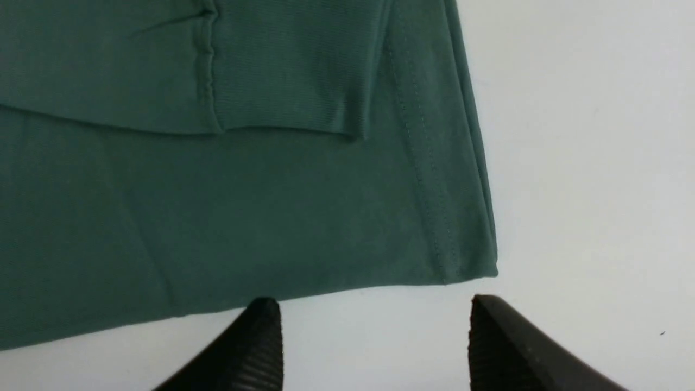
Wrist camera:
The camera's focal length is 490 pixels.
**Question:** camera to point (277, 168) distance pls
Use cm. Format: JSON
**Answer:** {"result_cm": 19.4}

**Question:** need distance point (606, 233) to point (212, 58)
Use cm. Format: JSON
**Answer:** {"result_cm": 16.4}

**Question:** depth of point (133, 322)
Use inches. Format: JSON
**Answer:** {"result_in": 9.0}

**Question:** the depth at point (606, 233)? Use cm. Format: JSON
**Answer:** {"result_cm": 19.3}

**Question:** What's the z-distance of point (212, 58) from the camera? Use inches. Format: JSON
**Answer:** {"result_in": 7.1}

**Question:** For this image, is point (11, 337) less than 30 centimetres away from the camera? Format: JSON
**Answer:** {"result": true}

